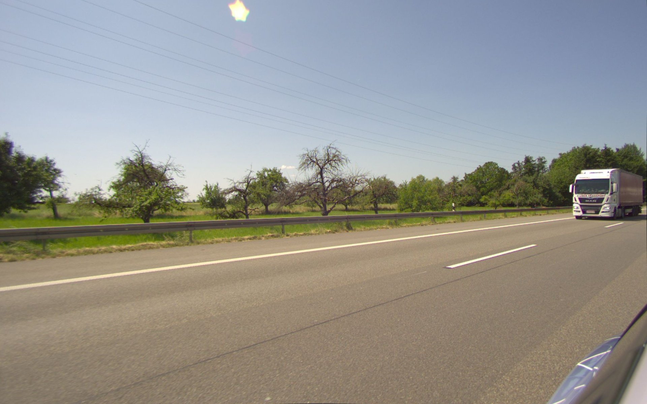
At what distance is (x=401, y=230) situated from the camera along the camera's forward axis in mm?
16048

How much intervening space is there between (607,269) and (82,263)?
1159 centimetres

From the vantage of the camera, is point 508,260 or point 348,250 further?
point 348,250

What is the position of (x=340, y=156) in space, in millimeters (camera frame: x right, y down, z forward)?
(2388, -4550, 37697)

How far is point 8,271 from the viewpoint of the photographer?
703cm

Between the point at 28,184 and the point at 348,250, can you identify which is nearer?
the point at 348,250

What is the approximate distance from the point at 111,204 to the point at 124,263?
21.9 meters

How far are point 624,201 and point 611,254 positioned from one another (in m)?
24.7

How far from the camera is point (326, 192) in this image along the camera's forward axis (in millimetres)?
39099

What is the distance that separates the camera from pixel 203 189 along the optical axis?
5265 centimetres

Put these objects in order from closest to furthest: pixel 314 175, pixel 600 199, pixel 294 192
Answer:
pixel 600 199
pixel 314 175
pixel 294 192

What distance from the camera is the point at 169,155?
2707cm

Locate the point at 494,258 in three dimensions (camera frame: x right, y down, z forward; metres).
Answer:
(4.35, 1.45, 8.31)

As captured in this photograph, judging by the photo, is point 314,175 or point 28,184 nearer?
point 28,184

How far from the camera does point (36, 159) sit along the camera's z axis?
957 inches

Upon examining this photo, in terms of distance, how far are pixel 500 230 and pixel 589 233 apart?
3.49 metres

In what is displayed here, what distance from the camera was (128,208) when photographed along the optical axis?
23150 millimetres

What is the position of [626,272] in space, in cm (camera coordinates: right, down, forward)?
(620, 144, 675)

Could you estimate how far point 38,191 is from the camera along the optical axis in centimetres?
2270

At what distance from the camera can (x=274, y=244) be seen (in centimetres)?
1107

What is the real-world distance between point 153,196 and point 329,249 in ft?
58.2

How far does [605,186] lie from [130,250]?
33959 mm

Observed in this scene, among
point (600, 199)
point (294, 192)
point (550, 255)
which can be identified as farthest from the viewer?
point (294, 192)
